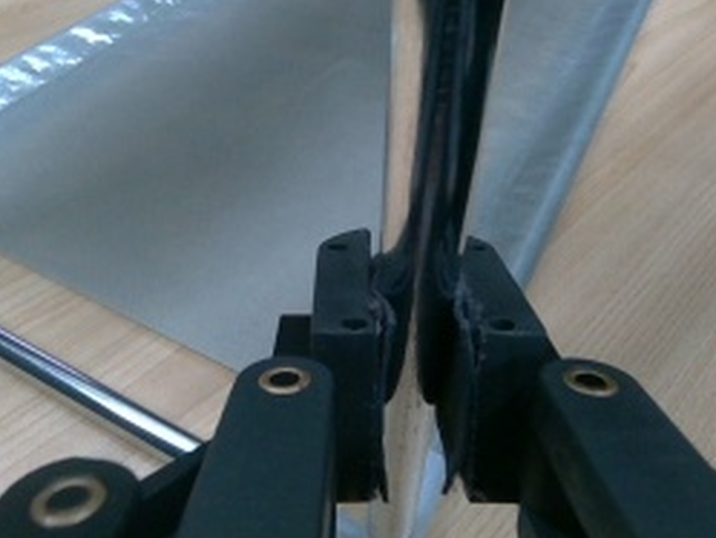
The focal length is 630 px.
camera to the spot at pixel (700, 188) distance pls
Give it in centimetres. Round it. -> 26 centimetres.
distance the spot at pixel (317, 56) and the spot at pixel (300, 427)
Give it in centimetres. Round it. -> 29 centimetres.
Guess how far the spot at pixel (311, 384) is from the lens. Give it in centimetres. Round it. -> 7 centimetres.
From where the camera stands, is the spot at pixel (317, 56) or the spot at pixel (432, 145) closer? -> The spot at pixel (432, 145).
